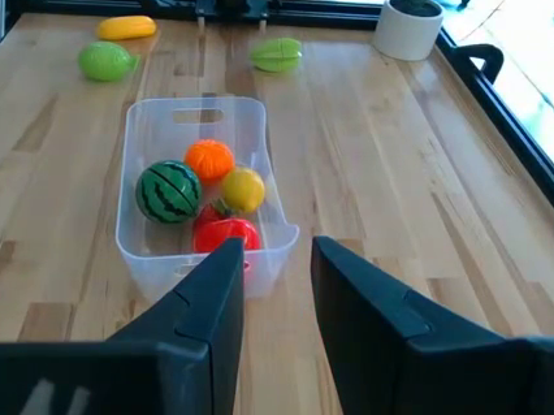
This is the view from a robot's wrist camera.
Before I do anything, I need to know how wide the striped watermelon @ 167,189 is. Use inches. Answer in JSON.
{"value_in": 2.4}
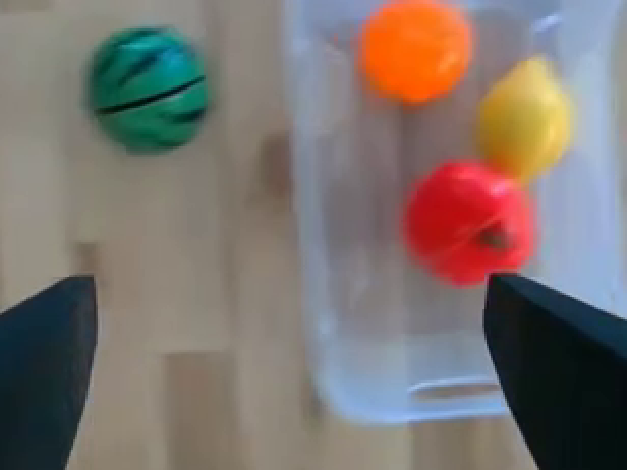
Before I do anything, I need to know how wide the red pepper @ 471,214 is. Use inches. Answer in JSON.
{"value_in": 2.4}
